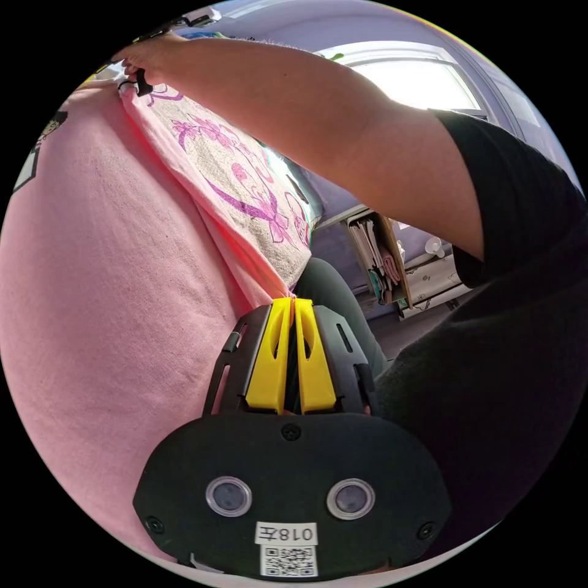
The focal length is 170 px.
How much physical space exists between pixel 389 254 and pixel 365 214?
0.834ft

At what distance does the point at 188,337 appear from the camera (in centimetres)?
9.8

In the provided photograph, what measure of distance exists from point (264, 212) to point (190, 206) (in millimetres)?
154

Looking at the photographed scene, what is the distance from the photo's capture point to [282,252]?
0.894ft

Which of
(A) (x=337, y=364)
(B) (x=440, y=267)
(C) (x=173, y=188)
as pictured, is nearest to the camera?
(A) (x=337, y=364)

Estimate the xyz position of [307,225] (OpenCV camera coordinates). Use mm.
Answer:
(44, -276, 604)

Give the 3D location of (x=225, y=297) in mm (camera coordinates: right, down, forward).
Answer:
(-63, -2, 146)

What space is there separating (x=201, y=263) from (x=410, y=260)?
1.51 metres

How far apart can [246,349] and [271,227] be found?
22.7 cm

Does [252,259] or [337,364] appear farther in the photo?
[252,259]

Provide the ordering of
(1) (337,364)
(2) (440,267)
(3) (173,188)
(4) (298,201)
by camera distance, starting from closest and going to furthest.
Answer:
(1) (337,364)
(3) (173,188)
(4) (298,201)
(2) (440,267)

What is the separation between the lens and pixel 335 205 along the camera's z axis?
1101 millimetres

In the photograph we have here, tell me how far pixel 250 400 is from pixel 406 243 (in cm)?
148.9

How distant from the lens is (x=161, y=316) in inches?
3.28

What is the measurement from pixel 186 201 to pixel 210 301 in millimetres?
93

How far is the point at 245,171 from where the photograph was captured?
277 mm

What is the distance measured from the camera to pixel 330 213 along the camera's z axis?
1128 mm

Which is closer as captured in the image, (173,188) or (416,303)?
(173,188)

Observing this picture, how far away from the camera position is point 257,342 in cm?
8.6

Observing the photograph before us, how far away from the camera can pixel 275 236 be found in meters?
0.27

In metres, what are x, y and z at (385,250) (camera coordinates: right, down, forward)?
(0.488, -0.270, 0.846)

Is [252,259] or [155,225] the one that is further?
[252,259]

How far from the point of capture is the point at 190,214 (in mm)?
123
